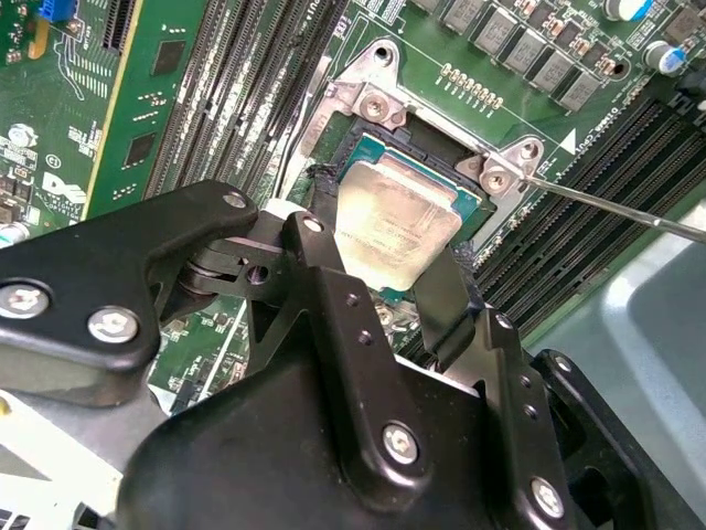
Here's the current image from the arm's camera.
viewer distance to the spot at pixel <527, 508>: 6.3 centimeters.
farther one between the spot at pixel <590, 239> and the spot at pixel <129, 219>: The spot at pixel <590, 239>.
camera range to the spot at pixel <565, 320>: 18.0 centimeters.
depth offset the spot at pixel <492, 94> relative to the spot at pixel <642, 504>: 5.0 centimeters.
